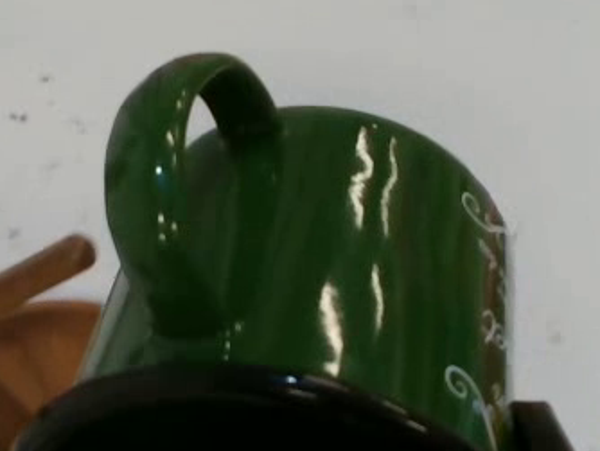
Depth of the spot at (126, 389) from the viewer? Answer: Approximately 13.3cm.
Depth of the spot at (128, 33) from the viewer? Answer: Approximately 53.1cm.
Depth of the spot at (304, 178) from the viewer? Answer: Approximately 16.5cm.
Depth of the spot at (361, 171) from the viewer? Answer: Approximately 16.9cm.
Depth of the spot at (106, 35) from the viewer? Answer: Approximately 53.3cm.
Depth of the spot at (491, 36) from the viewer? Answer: Approximately 49.3cm.
